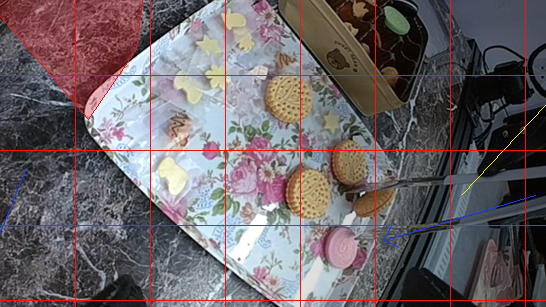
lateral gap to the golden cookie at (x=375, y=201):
106 millimeters to the right
